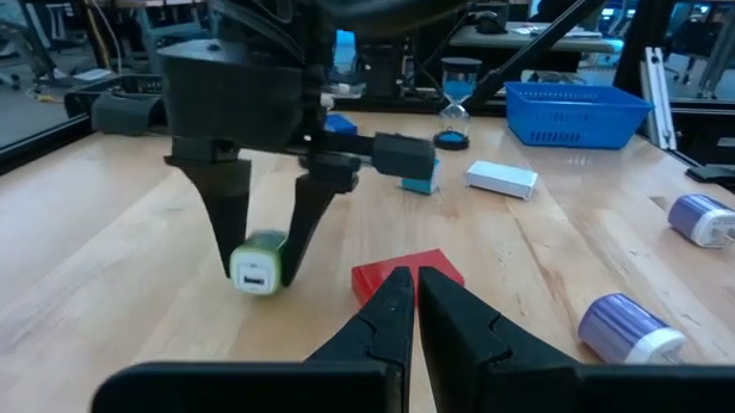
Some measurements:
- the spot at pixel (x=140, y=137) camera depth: 47.9 centimetres
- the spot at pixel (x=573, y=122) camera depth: 45.1 centimetres
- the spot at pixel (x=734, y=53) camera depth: 302.8 centimetres
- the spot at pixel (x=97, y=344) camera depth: 20.5 centimetres
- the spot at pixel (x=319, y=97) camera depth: 18.4 centimetres
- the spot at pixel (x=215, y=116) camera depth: 15.6 centimetres
